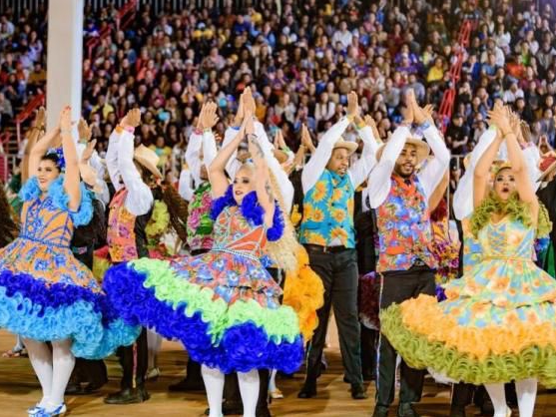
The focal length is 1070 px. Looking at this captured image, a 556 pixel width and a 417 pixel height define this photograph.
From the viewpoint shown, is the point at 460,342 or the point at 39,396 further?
the point at 39,396

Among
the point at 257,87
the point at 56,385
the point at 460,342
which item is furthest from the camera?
the point at 257,87

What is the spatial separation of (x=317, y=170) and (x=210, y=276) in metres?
1.57

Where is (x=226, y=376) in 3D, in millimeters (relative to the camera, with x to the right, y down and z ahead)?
(-331, 1074, 6834)

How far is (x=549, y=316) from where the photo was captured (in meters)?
5.54

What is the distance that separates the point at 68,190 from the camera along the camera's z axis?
6530mm

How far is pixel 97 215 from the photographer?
7036 millimetres

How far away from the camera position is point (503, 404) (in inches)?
229

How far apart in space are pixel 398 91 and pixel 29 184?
10225 millimetres

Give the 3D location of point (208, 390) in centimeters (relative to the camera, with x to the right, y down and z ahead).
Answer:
(-40, 105, 620)

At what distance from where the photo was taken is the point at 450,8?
59.3 feet

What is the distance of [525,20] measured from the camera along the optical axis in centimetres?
1741

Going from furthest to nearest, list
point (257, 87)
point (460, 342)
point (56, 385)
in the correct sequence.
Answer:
point (257, 87)
point (56, 385)
point (460, 342)

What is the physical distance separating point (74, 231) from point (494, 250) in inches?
109

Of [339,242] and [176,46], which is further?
[176,46]

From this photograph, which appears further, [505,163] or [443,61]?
[443,61]

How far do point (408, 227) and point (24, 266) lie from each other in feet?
7.72

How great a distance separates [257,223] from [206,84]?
1111cm

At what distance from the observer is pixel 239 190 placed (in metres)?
6.24

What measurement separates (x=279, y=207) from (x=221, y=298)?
2.47ft

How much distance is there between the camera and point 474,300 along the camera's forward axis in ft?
18.8

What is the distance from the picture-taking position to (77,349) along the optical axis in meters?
6.45

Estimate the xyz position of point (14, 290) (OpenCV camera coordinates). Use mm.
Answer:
(-1527, 477, 6176)
